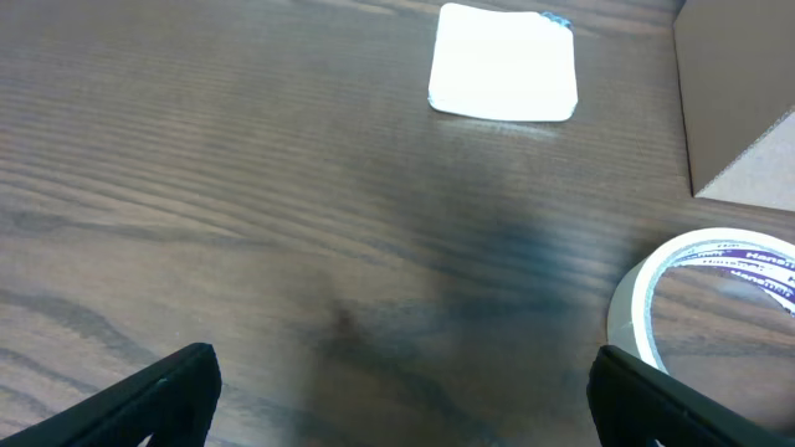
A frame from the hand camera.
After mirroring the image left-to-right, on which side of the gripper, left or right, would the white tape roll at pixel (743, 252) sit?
left
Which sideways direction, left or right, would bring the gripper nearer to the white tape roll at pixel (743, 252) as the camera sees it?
right
